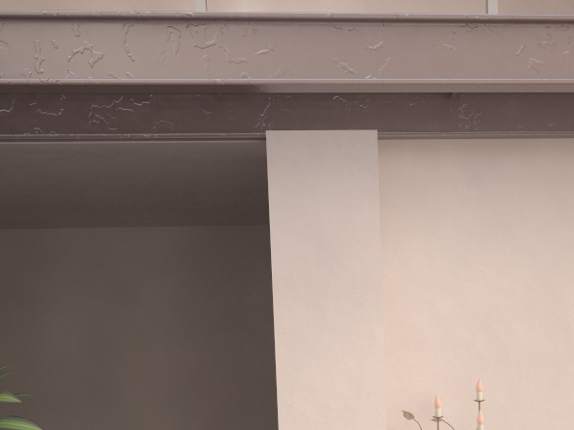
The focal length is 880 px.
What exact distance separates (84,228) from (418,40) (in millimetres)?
3550

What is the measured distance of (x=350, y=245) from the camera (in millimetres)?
3260

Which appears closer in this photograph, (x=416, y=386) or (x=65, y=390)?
(x=416, y=386)

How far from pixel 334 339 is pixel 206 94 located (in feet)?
3.37

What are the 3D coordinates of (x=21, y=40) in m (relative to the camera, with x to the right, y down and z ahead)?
(-0.75, -0.48, 2.82)

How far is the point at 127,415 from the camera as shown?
572 centimetres

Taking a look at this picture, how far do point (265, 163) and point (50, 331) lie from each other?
2.54 meters

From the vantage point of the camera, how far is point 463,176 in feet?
11.4

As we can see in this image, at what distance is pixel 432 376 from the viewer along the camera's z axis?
3.37 metres

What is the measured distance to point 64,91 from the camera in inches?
112

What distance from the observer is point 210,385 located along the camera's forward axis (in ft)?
18.8

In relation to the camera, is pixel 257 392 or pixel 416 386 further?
pixel 257 392

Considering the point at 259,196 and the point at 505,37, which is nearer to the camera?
the point at 505,37

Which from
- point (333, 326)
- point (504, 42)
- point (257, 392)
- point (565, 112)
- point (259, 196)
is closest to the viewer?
point (504, 42)

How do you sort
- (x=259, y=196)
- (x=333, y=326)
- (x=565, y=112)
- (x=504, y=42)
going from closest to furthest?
(x=504, y=42) < (x=333, y=326) < (x=565, y=112) < (x=259, y=196)

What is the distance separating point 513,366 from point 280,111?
1.32 metres

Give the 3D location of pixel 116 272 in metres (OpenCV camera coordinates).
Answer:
(-1.08, 0.38, 5.85)

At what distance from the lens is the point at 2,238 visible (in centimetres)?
588

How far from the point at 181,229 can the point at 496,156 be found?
2.83 meters

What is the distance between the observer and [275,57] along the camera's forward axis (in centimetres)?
281

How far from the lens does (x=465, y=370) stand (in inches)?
133

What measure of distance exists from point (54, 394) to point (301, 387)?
3026mm

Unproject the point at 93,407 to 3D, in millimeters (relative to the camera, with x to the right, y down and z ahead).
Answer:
(-1251, 1230, 5730)
